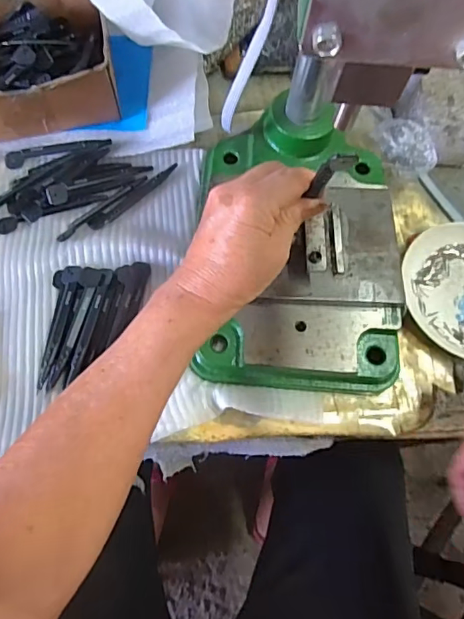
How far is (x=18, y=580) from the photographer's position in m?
0.240

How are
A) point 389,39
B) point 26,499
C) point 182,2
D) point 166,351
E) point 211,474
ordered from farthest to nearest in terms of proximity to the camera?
point 211,474, point 182,2, point 166,351, point 26,499, point 389,39

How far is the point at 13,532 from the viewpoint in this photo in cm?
24.3

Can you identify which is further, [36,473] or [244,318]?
[244,318]

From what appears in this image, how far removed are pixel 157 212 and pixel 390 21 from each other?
0.964 feet

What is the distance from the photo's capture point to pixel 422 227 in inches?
17.76

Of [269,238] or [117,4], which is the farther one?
[117,4]

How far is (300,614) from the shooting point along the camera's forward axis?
1.400 feet

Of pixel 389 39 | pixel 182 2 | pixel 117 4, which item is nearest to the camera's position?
pixel 389 39

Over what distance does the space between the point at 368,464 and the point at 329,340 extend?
0.454ft

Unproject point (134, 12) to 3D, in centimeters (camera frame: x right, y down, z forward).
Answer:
(-8.0, -24.4, 38.2)

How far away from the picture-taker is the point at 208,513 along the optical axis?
2.814 ft

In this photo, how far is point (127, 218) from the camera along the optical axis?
0.438 metres

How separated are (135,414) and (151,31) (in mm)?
312

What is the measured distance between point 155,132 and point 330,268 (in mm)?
207

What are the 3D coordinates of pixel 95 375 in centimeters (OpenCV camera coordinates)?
(-7.8, 3.6, 28.9)

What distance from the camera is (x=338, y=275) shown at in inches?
15.17

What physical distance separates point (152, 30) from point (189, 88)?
2.50 inches

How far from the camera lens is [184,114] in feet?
1.444

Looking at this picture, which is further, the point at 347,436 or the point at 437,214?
the point at 437,214

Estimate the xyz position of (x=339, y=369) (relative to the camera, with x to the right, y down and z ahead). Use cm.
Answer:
(7.7, 4.1, 37.5)

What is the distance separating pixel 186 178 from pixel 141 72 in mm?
127

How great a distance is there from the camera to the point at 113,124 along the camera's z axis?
45.6cm
